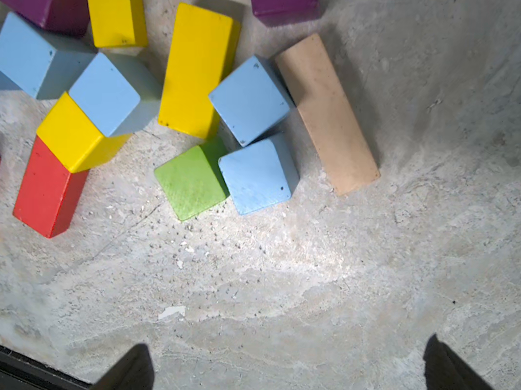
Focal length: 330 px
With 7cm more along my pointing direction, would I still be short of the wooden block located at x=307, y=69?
yes

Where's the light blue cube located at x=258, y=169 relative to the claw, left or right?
left

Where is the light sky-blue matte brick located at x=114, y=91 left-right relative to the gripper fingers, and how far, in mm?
left by 85mm

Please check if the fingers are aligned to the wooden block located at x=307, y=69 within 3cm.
no

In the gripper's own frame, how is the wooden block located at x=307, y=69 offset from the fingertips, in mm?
right by 12mm, up by 58mm and forward by 106mm

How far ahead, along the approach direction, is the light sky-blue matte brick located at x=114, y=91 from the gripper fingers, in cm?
approximately 10.2cm

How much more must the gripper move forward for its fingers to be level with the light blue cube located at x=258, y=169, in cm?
approximately 8.3cm

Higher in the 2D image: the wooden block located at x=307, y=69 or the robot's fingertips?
the wooden block located at x=307, y=69

